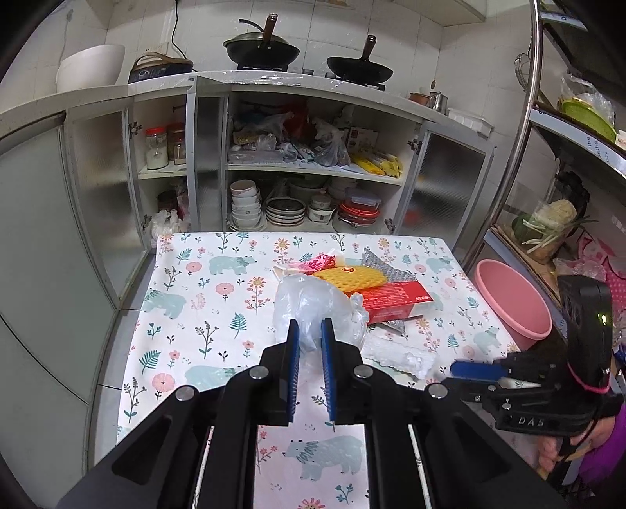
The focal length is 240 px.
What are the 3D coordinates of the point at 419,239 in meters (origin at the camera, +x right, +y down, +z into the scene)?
(0.209, -0.052, 0.435)

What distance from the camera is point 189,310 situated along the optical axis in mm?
246

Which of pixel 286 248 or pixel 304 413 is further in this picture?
pixel 286 248

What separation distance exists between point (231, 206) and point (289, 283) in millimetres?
969

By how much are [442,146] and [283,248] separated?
0.776 meters

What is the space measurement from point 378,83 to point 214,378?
124.5 centimetres

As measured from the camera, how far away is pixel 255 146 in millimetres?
890

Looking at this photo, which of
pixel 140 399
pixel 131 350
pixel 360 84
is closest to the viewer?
pixel 140 399

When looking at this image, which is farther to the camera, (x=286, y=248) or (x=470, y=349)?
(x=286, y=248)

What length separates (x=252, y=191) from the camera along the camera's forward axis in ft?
3.252

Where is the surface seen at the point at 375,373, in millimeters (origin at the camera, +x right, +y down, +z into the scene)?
(23, 38, 79)

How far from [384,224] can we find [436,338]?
0.961 meters

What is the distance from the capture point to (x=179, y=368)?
190mm

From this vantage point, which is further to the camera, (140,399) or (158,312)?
(158,312)

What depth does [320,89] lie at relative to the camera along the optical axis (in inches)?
25.59

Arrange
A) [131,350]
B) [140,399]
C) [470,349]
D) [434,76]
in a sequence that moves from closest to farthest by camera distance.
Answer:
[140,399]
[131,350]
[470,349]
[434,76]

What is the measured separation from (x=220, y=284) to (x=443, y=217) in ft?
2.591

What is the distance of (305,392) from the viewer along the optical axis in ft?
0.658

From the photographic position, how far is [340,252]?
0.373 meters

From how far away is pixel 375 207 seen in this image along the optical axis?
1126 millimetres

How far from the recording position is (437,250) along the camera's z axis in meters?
0.426

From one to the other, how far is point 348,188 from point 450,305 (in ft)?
3.216

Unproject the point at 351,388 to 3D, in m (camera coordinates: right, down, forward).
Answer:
(0.014, 0.042, 0.075)
